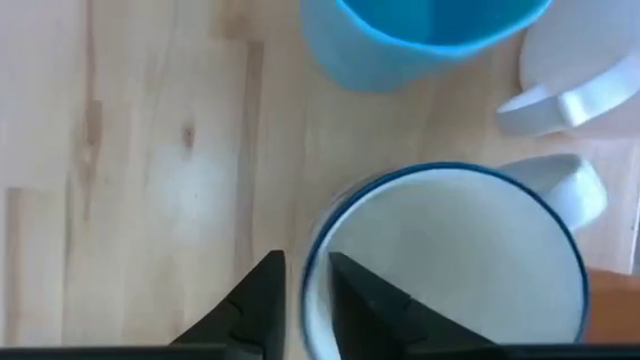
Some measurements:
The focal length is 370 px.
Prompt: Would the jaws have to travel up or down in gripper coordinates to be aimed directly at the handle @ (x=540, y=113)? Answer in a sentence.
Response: To aim directly at the handle @ (x=540, y=113), the end effector must shift, in its own frame, up.

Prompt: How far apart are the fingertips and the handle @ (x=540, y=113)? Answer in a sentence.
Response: The handle @ (x=540, y=113) is located 11.1 centimeters from the end effector's fingertips.

